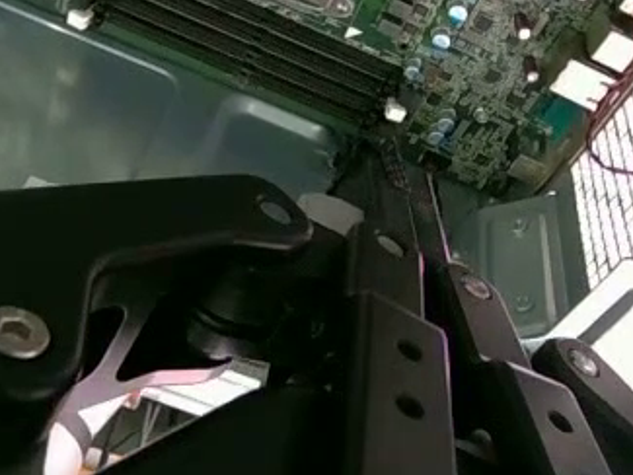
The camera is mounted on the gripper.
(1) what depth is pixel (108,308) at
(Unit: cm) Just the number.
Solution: 9.6
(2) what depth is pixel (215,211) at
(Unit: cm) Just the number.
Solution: 10.8
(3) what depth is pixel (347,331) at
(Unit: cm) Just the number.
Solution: 9.6
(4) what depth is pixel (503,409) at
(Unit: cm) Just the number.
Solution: 9.6
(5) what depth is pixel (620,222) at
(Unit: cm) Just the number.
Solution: 27.7
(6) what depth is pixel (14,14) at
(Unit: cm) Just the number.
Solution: 35.8
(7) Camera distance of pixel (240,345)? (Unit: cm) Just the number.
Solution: 11.2
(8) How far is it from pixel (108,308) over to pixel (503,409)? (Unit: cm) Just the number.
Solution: 5.1
